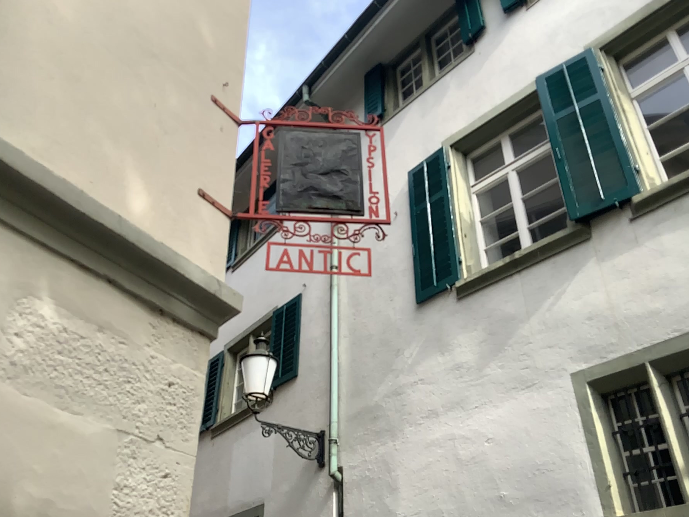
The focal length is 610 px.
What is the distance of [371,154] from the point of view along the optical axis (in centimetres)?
287

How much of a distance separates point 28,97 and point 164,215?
591 millimetres

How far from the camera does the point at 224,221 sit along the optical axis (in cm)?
261

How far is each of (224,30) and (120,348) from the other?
184 centimetres

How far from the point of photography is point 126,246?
2.00 metres

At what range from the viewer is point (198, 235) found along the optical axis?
7.96 feet

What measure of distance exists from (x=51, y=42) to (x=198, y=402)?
1.33m

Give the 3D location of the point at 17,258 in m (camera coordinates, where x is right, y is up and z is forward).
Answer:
(-0.91, 0.00, 1.70)

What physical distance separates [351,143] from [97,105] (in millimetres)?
1159

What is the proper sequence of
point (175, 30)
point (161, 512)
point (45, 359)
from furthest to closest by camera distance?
point (175, 30)
point (161, 512)
point (45, 359)

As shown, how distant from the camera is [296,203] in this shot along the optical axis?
107 inches

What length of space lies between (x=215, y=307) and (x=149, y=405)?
49 cm

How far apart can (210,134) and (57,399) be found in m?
1.42

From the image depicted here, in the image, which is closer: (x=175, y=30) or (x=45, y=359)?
(x=45, y=359)

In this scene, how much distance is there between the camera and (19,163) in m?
1.71

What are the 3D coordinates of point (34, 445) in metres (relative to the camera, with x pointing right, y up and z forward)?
(-0.81, -0.49, 1.58)

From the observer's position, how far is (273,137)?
9.57 ft

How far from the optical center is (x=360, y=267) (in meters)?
2.62

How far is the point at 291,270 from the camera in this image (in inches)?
101

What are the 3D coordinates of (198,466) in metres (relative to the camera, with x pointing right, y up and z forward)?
(-0.51, -0.73, 2.15)

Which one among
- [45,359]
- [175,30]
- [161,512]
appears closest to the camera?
[45,359]

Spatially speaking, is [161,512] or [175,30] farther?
[175,30]
